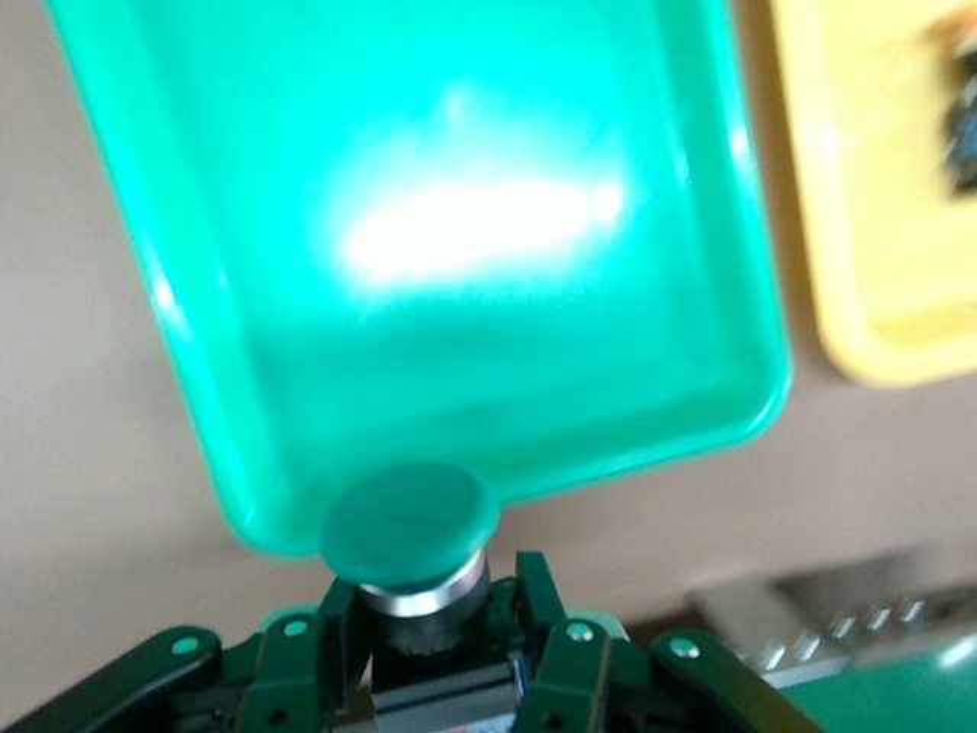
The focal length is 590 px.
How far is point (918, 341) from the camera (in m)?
0.263
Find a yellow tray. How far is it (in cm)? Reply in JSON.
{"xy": [870, 75], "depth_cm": 25.9}
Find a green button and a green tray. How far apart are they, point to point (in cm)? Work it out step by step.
Green button: at (408, 526), depth ≈ 13.0 cm
Green tray: at (455, 232), depth ≈ 26.3 cm
Difference across the image ≈ 9.5 cm
Depth difference = 26.3 - 13.0 = 13.3 cm
Distance = √(difference across the image² + depth difference²) = √(9.5² + 13.3²) = 16.3 cm
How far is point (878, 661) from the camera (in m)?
0.224
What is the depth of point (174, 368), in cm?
26.6
